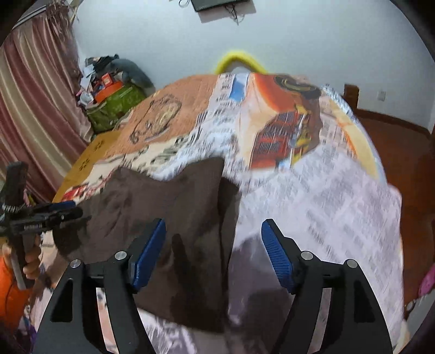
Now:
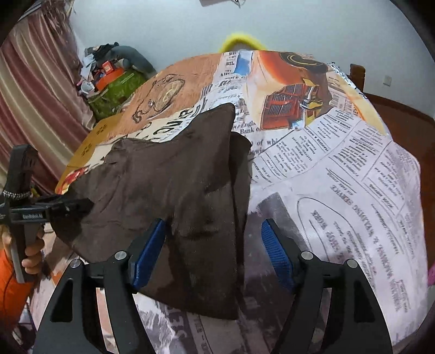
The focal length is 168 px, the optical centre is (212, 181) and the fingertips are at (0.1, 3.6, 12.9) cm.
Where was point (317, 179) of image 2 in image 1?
[296, 221]
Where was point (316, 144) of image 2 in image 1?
[298, 185]
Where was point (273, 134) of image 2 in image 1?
[260, 174]
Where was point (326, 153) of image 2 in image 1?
[307, 195]
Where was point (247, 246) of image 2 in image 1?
[231, 278]
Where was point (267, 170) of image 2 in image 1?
[252, 211]
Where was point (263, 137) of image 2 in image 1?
[251, 177]
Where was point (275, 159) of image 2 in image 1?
[259, 201]
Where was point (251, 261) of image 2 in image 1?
[233, 289]
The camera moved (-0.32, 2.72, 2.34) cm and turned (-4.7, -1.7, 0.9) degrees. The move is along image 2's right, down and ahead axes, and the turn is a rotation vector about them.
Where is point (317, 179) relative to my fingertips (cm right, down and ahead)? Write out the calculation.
Same point in image 1: (296, 221)
Lens distortion: too large to triangulate
Depth by eye ≈ 12.2 cm
Right of the camera ≈ 9.0 cm
Down from the camera ≈ -0.2 cm
Offset = (right, down, depth) − fingertips = (9.0, -0.2, 12.2) − (0.1, 3.6, 12.9) = (8.9, -3.8, -0.7) cm
Between the fingers? no
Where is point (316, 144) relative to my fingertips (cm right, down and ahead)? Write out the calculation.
Same point in image 1: (298, 185)
Lens distortion: too large to triangulate
Depth by eye ≈ 14.4 cm
Right of the camera ≈ 10.5 cm
Down from the camera ≈ -3.7 cm
Offset = (right, down, depth) − fingertips = (10.5, -3.7, 14.4) − (0.1, 3.6, 12.9) = (10.4, -7.3, 1.5) cm
Between the fingers? no
